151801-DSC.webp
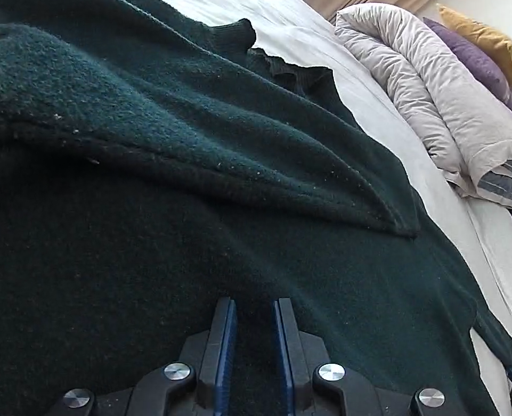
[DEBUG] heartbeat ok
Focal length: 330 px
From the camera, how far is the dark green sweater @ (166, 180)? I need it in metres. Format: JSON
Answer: {"estimate_m": 0.131}
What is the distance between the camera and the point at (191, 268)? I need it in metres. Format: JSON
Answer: {"estimate_m": 0.123}
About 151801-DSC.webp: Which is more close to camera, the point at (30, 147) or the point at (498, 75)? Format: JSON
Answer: {"estimate": "point at (30, 147)"}
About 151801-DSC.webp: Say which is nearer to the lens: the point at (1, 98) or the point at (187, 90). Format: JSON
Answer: {"estimate": "point at (1, 98)"}
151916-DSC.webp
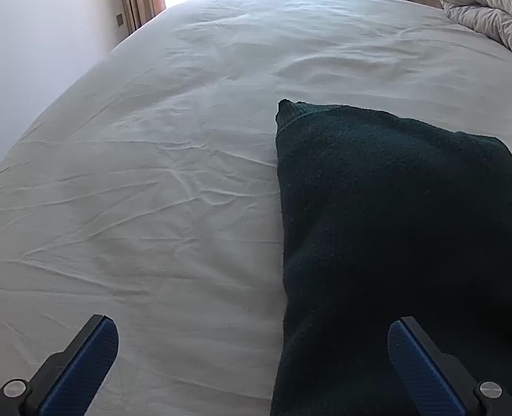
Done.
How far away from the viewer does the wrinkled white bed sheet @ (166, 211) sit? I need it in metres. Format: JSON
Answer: {"estimate_m": 0.242}
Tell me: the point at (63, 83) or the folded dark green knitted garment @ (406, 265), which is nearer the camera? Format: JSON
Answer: {"estimate": "folded dark green knitted garment @ (406, 265)"}
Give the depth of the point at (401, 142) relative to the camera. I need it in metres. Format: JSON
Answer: {"estimate_m": 0.221}
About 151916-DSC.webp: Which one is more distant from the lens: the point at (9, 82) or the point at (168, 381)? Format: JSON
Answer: {"estimate": "point at (9, 82)"}
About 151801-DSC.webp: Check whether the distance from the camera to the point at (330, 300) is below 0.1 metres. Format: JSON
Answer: {"estimate": false}
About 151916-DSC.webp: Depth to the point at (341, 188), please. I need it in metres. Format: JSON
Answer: {"estimate_m": 0.203}
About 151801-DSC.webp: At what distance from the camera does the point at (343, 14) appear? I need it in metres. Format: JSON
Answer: {"estimate_m": 1.245}
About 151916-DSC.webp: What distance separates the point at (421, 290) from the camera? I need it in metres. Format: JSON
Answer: {"estimate_m": 0.159}
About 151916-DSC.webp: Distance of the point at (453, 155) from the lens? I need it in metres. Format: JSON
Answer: {"estimate_m": 0.210}
